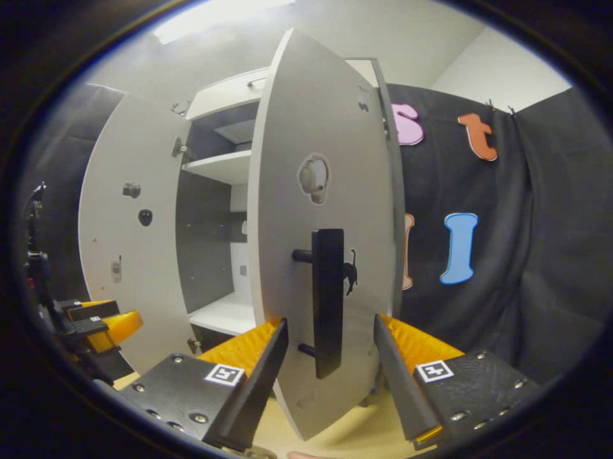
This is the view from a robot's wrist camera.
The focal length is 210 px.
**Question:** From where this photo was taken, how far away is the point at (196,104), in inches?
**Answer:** 16.8 in.

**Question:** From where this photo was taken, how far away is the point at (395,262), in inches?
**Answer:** 11.9 in.

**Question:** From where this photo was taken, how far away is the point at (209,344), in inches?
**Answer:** 19.5 in.

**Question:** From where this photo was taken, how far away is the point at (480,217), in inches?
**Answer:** 21.2 in.

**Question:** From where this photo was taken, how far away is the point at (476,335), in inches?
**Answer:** 21.4 in.

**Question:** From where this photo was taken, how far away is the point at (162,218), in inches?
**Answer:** 15.7 in.

